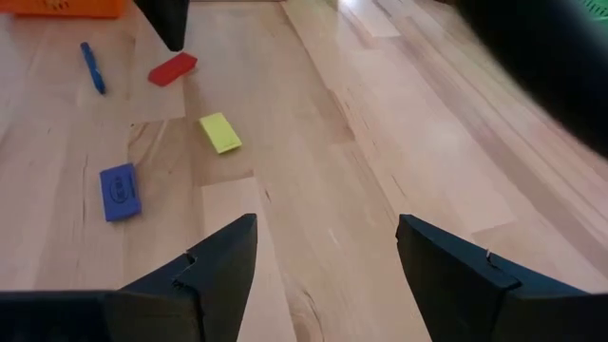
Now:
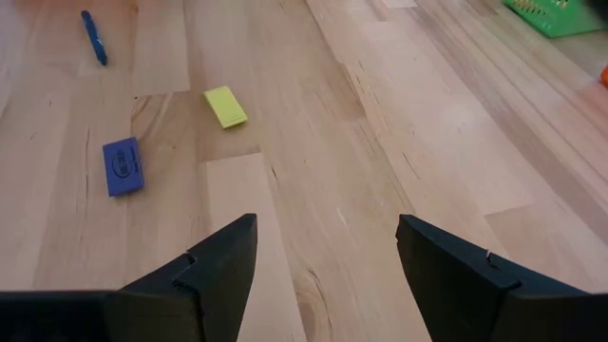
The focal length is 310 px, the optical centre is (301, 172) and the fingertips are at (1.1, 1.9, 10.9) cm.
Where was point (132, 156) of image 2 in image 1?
[129, 181]
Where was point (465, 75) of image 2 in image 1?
[448, 100]
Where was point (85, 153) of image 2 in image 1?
[82, 179]
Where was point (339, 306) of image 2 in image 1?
[333, 325]
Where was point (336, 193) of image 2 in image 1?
[328, 214]
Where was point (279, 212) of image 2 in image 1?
[274, 234]
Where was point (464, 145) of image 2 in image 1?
[449, 166]
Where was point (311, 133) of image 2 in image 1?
[303, 157]
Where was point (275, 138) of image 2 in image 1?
[269, 162]
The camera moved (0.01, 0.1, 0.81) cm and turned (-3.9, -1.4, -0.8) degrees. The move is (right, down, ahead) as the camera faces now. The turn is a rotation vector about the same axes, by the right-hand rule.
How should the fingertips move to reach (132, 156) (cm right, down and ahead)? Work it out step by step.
Match in image 1: (129, 181)
Lens distortion: small
With the camera's turn undone = (129, 181) rotated by (3.9, 1.4, 0.8) degrees = (139, 158)
Disparity in x = 139 - 132 = 7 px, too small to triangulate
Depth ~ 21.2 cm
Right of the camera = (x - centre x) * depth / focal length = (132 - 301) * 21.2 / 310 = -11.6 cm
Down from the camera = (y - centre y) * depth / focal length = (156 - 172) * 21.2 / 310 = -1.1 cm
Offset = (right, down, depth) - fingertips = (-11.6, -1.1, 21.2) - (1.1, 1.9, 10.9) = (-12.7, -3.0, 10.3) cm
Between the fingers? no
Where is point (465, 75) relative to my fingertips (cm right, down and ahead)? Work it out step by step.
Match in image 1: (448, 100)
Lens distortion: small
With the camera's turn undone = (448, 100) rotated by (3.9, 1.4, 0.8) degrees = (461, 79)
Disparity in x = 461 - 465 = -4 px, too small to triangulate
Depth ~ 30.2 cm
Right of the camera ~ 16.1 cm
Down from the camera ~ -9.6 cm
Offset = (right, down, depth) - fingertips = (16.1, -9.6, 30.2) - (1.1, 1.9, 10.9) = (15.0, -11.5, 19.3) cm
Between the fingers? no
